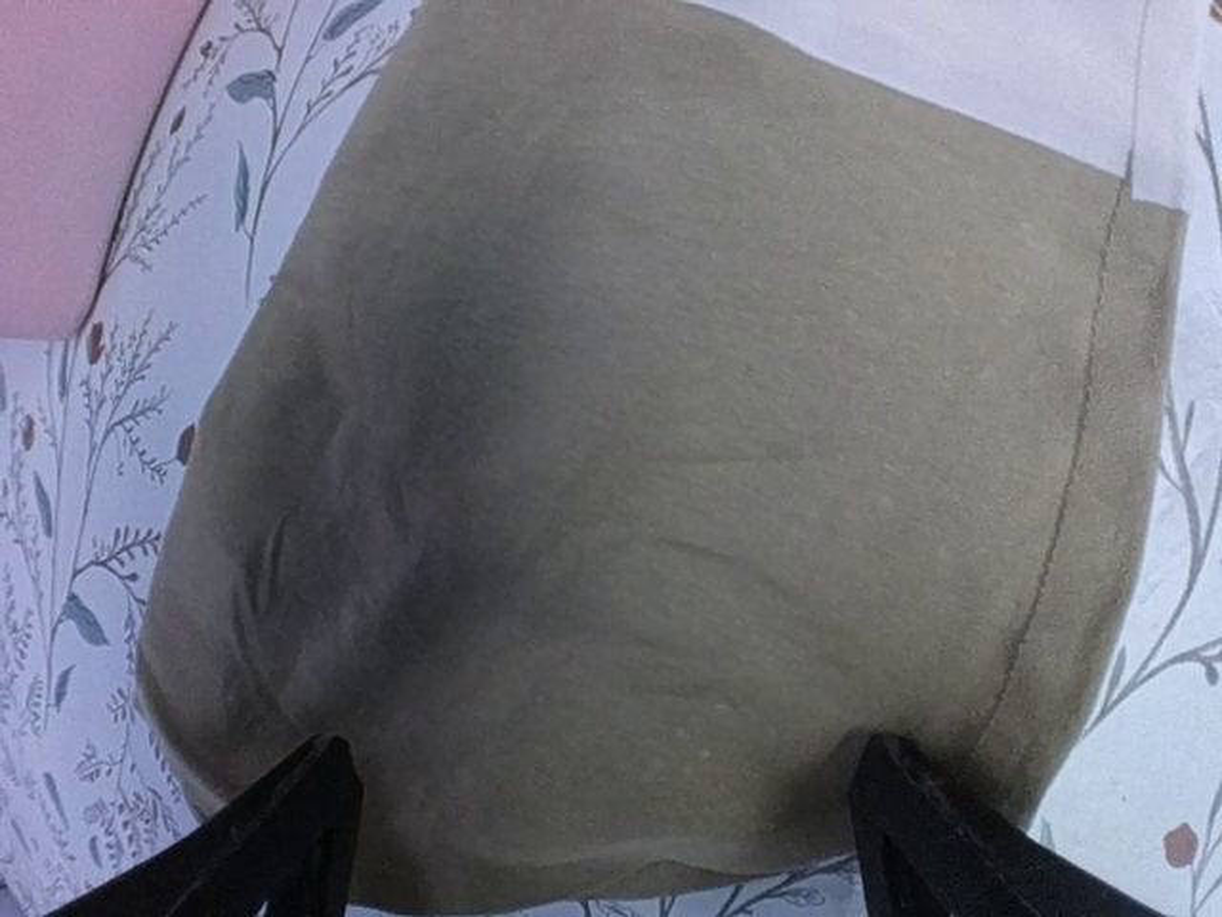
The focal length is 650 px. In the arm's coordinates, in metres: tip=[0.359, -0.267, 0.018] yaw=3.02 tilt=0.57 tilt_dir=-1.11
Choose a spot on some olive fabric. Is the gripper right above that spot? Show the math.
Olive fabric: pixel (680, 421)
Where the gripper would land: (632, 747)
Offset right in the picture ≈ 0.008 m
Offset up in the picture ≈ 0.056 m
Picture right, in the arm's axes = (cos(yaw), sin(yaw)) = (cos(3.02), sin(3.02)) = (-0.993, 0.121)
Picture up, in the arm's axes = (-sin(yaw), cos(yaw)) = (-0.121, -0.993)
Move = offset right × picture right + offset up × picture up = 0.008 × (-0.993, 0.121) + 0.056 × (-0.121, -0.993) = (-0.015, -0.055) m
New position = tip + move = (0.359, -0.267) + (-0.015, -0.055) = (0.344, -0.322) m
Distance to move = √((-0.015)² + (-0.055)²) = 0.057 m
Lined up (within 0.02 m)? 0.057 ≥ 0.02, so no
